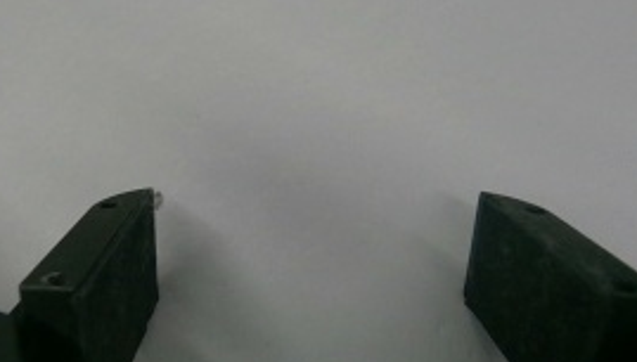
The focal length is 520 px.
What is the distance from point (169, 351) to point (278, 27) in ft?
0.305

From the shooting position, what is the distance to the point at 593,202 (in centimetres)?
12.4

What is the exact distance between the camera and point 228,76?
0.135 metres

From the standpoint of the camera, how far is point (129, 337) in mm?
73

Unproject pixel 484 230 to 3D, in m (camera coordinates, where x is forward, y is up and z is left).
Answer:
(0.089, -0.008, -0.027)

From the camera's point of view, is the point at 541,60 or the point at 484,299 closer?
the point at 484,299

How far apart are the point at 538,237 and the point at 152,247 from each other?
60 millimetres

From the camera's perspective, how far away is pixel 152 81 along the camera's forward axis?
13.2cm

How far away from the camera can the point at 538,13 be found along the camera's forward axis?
0.518 ft

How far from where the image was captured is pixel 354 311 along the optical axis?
104 millimetres

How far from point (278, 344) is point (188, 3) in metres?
0.102

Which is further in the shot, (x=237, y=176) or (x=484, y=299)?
(x=237, y=176)

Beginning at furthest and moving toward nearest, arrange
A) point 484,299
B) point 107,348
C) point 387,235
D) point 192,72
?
point 192,72 > point 387,235 > point 484,299 > point 107,348

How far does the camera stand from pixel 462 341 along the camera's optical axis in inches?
4.07

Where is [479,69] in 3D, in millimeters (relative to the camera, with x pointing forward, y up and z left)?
(144, 30, -43)

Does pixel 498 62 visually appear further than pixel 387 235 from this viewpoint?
Yes

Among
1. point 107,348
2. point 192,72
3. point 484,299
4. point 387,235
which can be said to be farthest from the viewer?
point 192,72

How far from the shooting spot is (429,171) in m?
0.124

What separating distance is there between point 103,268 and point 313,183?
0.063 meters

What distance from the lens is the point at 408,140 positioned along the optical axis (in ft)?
0.422

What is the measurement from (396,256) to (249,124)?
48mm

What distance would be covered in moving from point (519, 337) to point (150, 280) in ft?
0.194

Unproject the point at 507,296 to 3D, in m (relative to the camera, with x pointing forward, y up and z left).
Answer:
(0.082, -0.018, -0.029)
